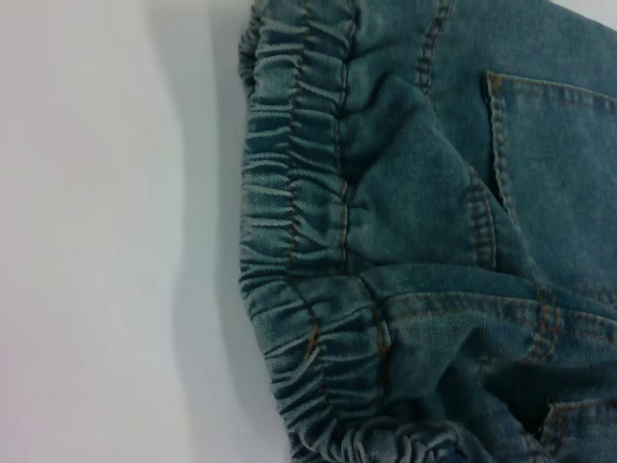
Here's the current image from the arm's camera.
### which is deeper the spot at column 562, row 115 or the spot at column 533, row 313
The spot at column 562, row 115, I'd say.

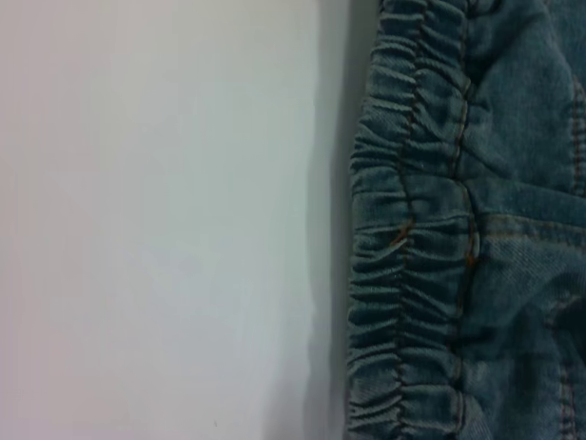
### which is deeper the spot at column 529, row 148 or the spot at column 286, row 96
The spot at column 529, row 148, I'd say.

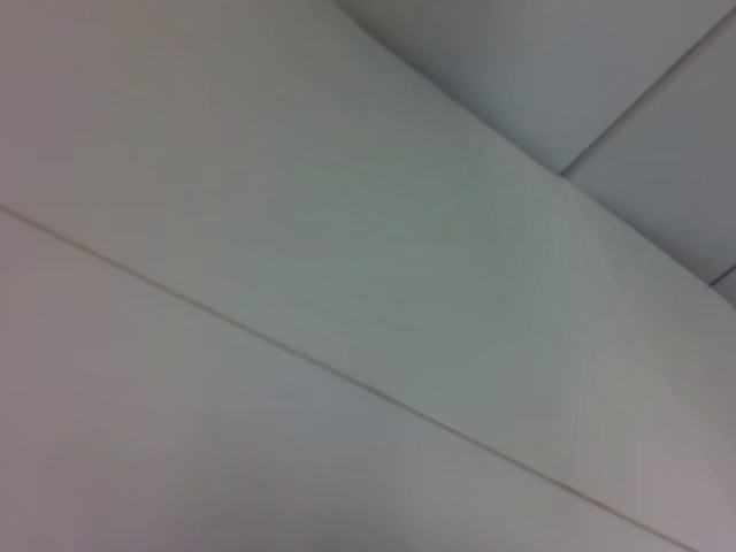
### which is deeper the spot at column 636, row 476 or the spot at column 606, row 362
The spot at column 606, row 362, I'd say.

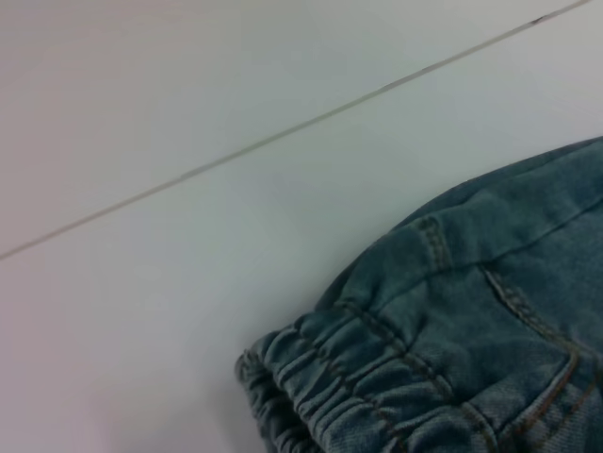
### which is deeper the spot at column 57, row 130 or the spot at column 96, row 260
The spot at column 57, row 130, I'd say.

